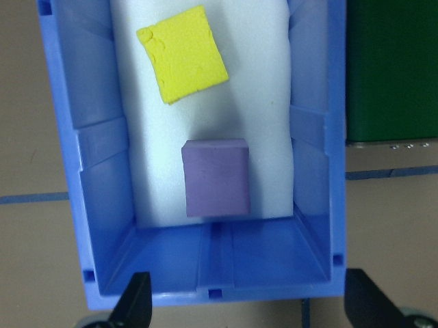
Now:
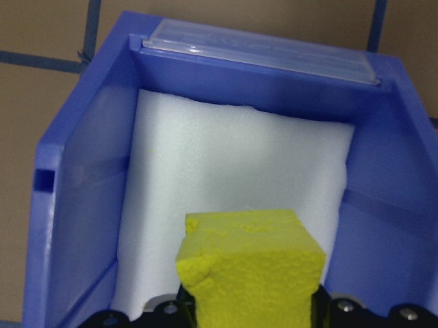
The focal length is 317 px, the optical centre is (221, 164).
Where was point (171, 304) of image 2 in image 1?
on the gripper
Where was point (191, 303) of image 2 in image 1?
on the gripper
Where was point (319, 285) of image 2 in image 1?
on the gripper
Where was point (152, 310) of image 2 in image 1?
on the gripper
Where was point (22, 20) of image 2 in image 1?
out of view
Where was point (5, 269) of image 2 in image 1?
[49, 144]
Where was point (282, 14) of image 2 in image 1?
out of view
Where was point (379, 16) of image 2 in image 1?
out of view
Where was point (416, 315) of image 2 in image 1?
on the gripper
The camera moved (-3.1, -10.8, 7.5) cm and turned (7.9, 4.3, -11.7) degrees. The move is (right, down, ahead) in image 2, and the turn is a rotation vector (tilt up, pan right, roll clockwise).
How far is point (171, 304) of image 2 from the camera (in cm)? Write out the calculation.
Same point in image 1: it moves with the camera, so can't triangulate
Estimated depth ≈ 11.3 cm
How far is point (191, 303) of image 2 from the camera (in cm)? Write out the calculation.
Same point in image 1: it moves with the camera, so can't triangulate
Estimated depth ≈ 12.1 cm
